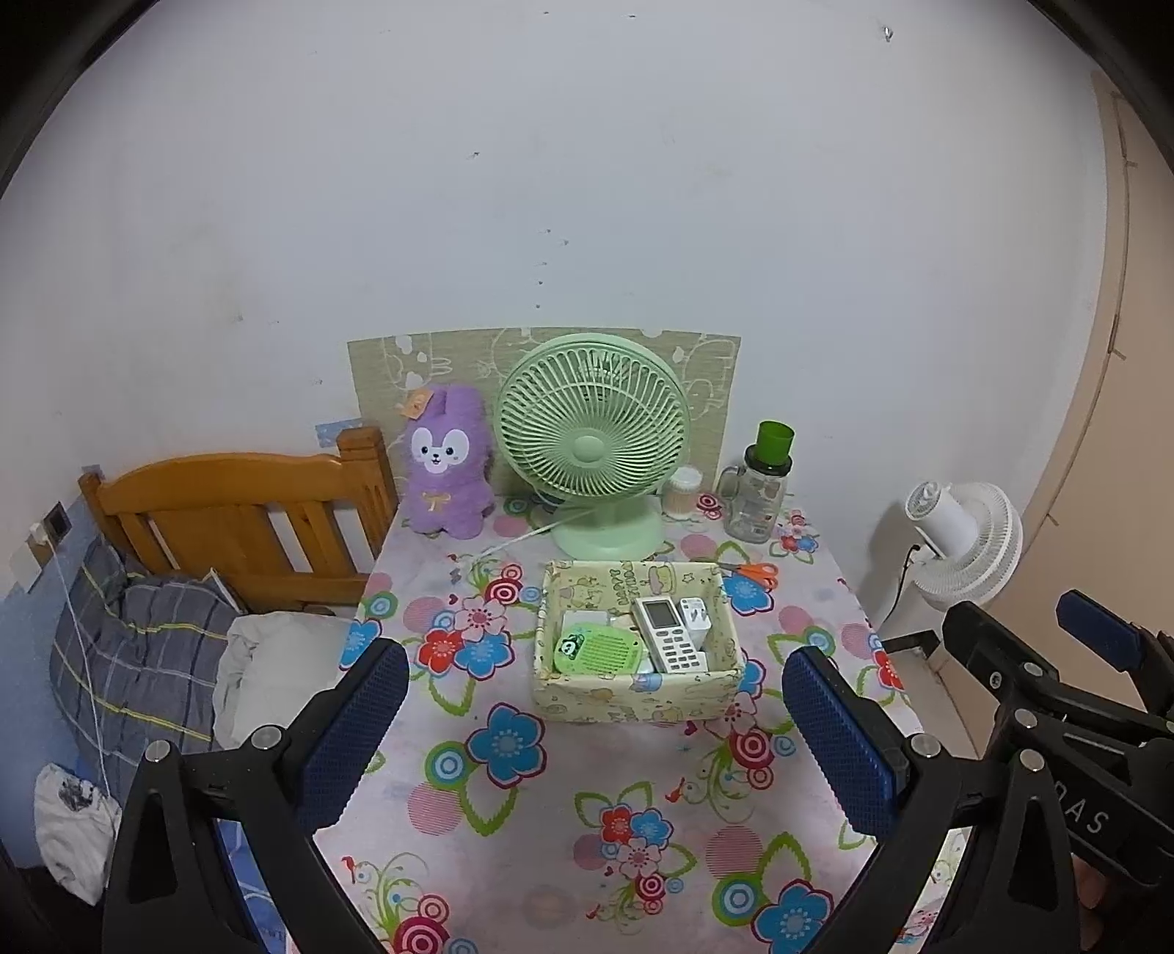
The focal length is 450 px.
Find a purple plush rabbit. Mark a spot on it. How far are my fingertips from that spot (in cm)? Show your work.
Where the fingertips would meet: at (591, 630), depth ≈ 13.1 cm
Purple plush rabbit: at (450, 494), depth ≈ 63.2 cm
Forward = object depth − fingertip depth = 63.2 − 13.1 = 50.1 cm
Right of the fingertips ≈ -20.6 cm
Down from the fingertips ≈ -6.1 cm
Distance = √(forward² + right² + down²) = √(50.1² + (-20.6)² + (-6.1)²) = 54.5 cm
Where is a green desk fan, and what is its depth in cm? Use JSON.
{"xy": [593, 415], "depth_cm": 45.2}
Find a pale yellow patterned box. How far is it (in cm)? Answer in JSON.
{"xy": [658, 697], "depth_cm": 40.0}
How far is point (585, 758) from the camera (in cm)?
41.1
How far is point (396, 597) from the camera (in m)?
0.572
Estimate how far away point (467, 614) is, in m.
0.557
